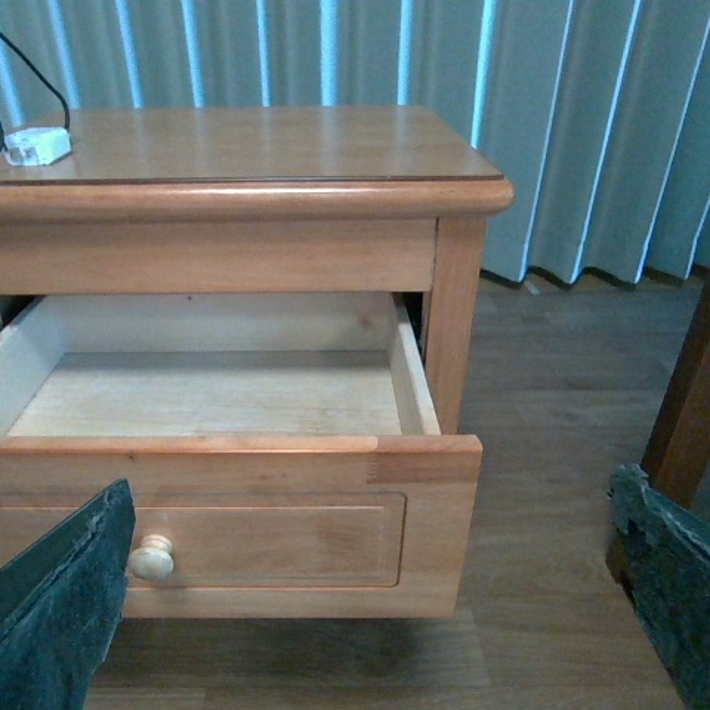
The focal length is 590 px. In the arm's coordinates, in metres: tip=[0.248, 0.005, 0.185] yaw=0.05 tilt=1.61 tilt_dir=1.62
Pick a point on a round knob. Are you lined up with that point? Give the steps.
Round knob: at (153, 562)
Where the gripper would land, going straight down: below the picture
Offset right in the picture ≈ -0.105 m
Offset up in the picture ≈ 0.160 m
Picture right, in the arm's axes = (cos(yaw), sin(yaw)) = (cos(0.05), sin(0.05)) = (0.999, 0.050)
Picture up, in the arm's axes = (-sin(yaw), cos(yaw)) = (-0.050, 0.999)
Move = offset right · picture right + offset up · picture up = -0.105 · (0.999, 0.050) + 0.160 · (-0.050, 0.999) = (-0.113, 0.155) m
New position = tip + move = (0.248, 0.005) + (-0.113, 0.155) = (0.135, 0.160) m
Length of the move = √((-0.113)² + 0.155²) = 0.192 m
Lined up (within 0.02 m)? 0.192 ≥ 0.02, so no
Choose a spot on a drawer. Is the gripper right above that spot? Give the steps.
Drawer: at (264, 420)
Where the gripper would land, going straight down: below the picture
Offset right in the picture ≈ -0.060 m
Offset up in the picture ≈ 0.345 m
Picture right, in the arm's axes = (cos(yaw), sin(yaw)) = (cos(0.05), sin(0.05)) = (0.999, 0.050)
Picture up, in the arm's axes = (-sin(yaw), cos(yaw)) = (-0.050, 0.999)
Move = offset right · picture right + offset up · picture up = -0.060 · (0.999, 0.050) + 0.345 · (-0.050, 0.999) = (-0.077, 0.342) m
New position = tip + move = (0.248, 0.005) + (-0.077, 0.342) = (0.171, 0.347) m
Length of the move = √((-0.077)² + 0.342²) = 0.351 m
Lined up (within 0.02 m)? 0.351 ≥ 0.02, so no
